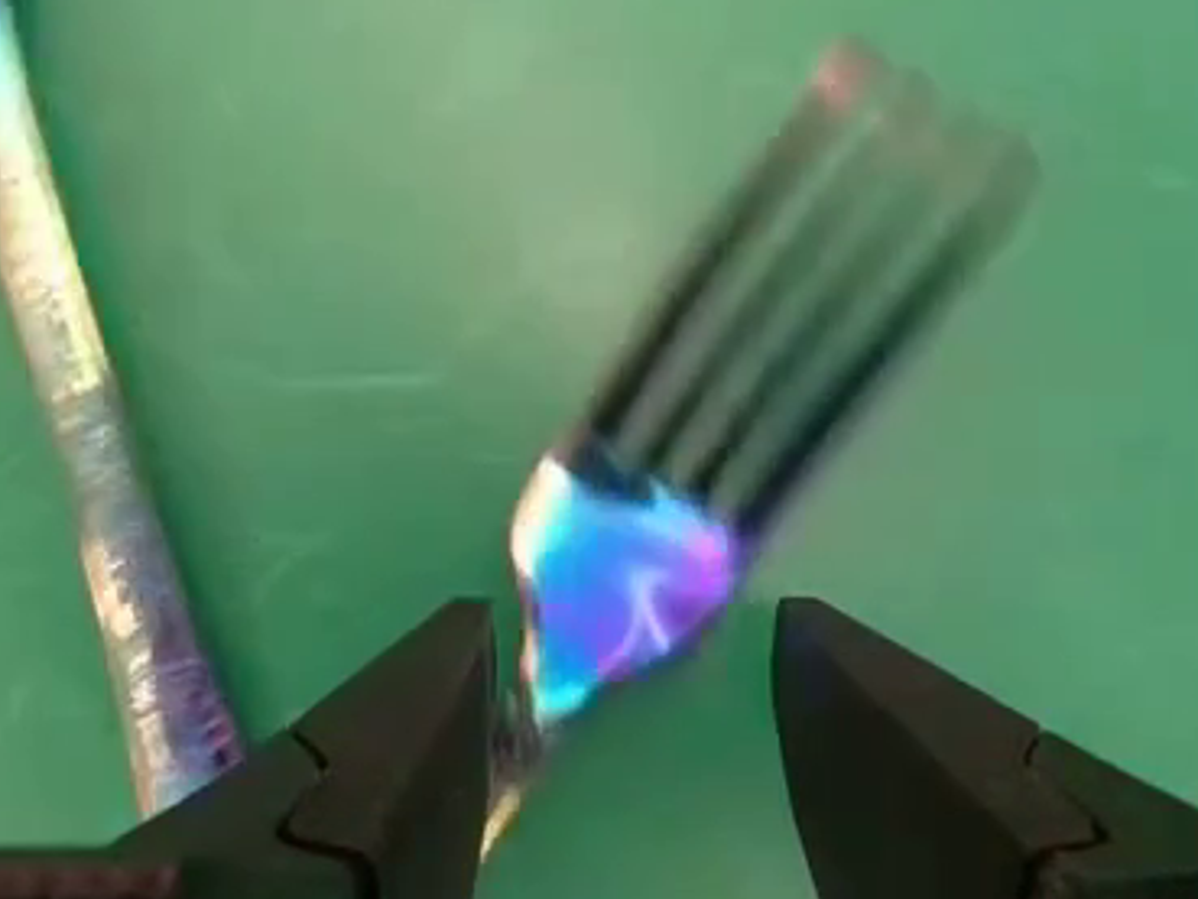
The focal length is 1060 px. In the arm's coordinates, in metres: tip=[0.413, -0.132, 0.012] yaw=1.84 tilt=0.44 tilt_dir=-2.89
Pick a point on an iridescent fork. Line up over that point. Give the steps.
Iridescent fork: at (611, 582)
Going straight down, the gripper lands at: (618, 632)
Gap right in the picture ≈ -0.001 m
Gap up in the picture ≈ 0.005 m
Picture right, in the arm's axes = (cos(yaw), sin(yaw)) = (cos(1.84), sin(1.84)) = (-0.266, 0.964)
Picture up, in the arm's axes = (-sin(yaw), cos(yaw)) = (-0.964, -0.266)
Move = gap right * picture right + gap up * picture up = -0.001 * (-0.266, 0.964) + 0.005 * (-0.964, -0.266) = (-0.005, -0.002) m
Goal = tip + move = (0.413, -0.132) + (-0.005, -0.002) = (0.408, -0.134) m
Distance to move = sqrt((-0.005)^2 + (-0.002)^2) = 0.005 m
Lined up before moving (within 0.02 m)? 0.005 < 0.02, so yes
